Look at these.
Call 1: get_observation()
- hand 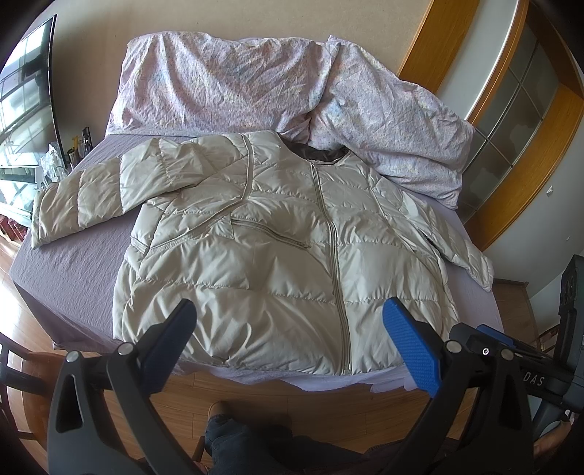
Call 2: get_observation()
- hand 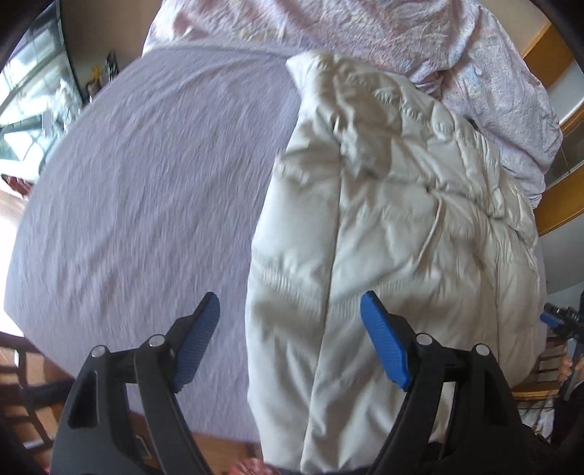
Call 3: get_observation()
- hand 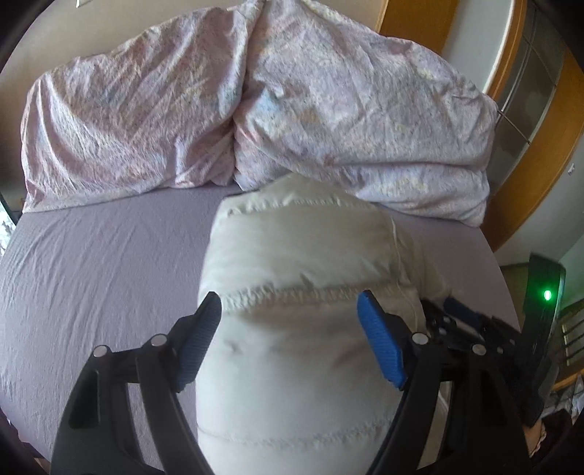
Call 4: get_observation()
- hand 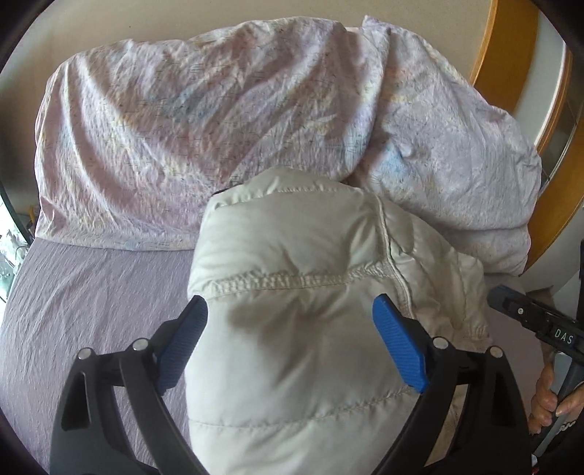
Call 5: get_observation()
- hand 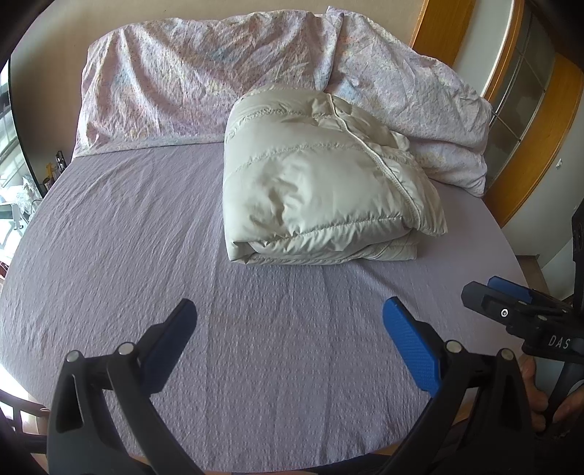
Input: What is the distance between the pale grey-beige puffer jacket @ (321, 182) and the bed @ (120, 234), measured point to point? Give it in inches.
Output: Just about 10.2 inches.
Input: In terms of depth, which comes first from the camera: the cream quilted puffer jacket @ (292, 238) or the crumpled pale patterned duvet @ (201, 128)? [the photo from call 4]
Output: The cream quilted puffer jacket, I think.
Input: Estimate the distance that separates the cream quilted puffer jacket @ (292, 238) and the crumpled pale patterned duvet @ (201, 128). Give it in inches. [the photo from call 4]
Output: approx 6.1 inches
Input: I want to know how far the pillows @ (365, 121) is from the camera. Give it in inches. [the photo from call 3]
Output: Estimated at 11.5 inches.
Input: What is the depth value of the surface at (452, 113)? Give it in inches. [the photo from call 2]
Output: Roughly 8.6 inches.
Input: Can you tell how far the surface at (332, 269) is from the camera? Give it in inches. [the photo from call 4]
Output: 6.1 inches.
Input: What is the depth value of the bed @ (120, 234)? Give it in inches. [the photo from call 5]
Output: Roughly 9.3 inches.
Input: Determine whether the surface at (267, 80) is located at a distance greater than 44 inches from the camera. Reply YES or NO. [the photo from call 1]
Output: NO
